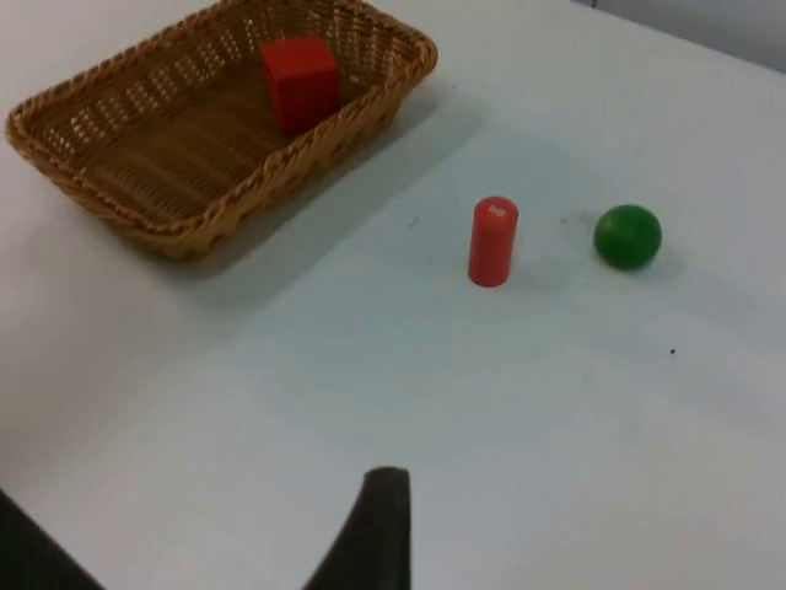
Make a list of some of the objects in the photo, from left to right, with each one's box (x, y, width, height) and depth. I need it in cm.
1. brown wicker basket: [6, 0, 431, 259], 60.5 cm
2. red cube: [262, 36, 78, 96], 56.7 cm
3. red cylinder: [468, 197, 50, 91], 47.4 cm
4. green ball: [594, 205, 68, 65], 50.4 cm

